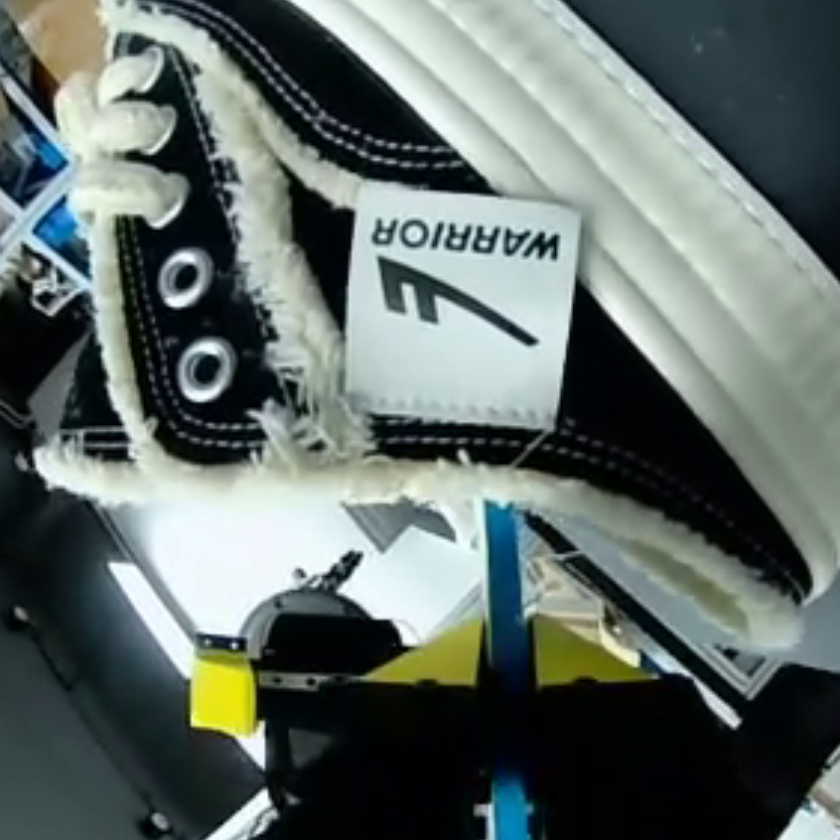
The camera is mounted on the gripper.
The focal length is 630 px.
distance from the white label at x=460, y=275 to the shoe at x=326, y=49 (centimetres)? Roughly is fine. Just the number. 5
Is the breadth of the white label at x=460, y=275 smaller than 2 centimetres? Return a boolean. false
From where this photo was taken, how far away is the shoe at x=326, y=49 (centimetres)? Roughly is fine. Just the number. 10
